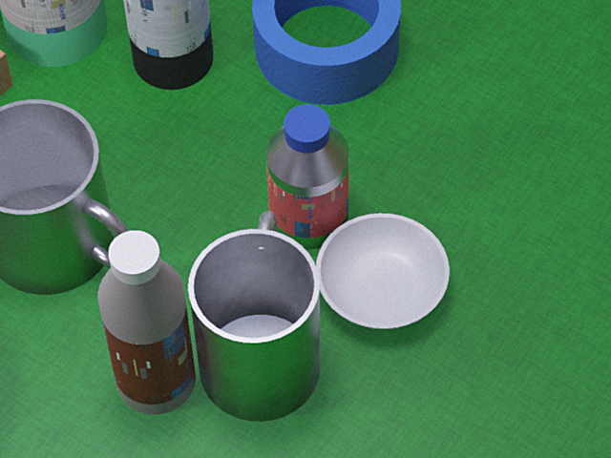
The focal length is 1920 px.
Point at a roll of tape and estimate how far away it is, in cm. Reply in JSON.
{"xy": [326, 65], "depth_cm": 135.7}
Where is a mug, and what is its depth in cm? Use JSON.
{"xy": [43, 177], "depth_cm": 135.1}
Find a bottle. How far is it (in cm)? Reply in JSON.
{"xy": [307, 176], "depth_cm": 126.3}
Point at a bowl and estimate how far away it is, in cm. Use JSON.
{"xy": [382, 271], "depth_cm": 131.9}
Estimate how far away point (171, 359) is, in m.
1.213
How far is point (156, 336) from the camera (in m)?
1.180
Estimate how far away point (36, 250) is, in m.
1.267
